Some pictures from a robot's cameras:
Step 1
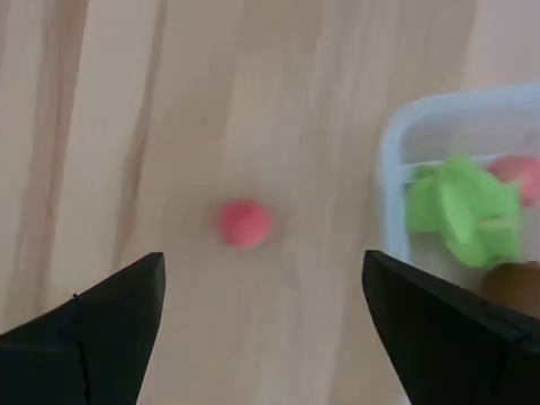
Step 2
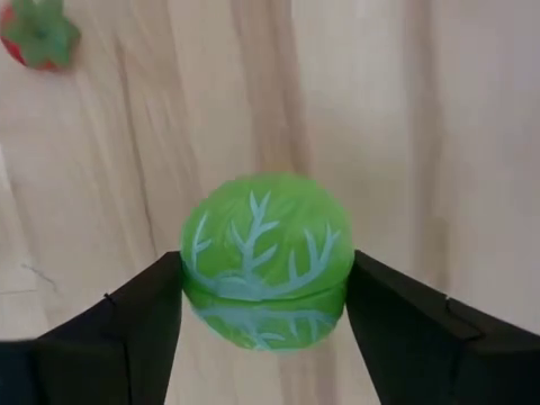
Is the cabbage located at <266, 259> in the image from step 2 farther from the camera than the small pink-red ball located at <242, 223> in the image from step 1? No.
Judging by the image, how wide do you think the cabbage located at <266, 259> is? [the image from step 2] 45 mm.
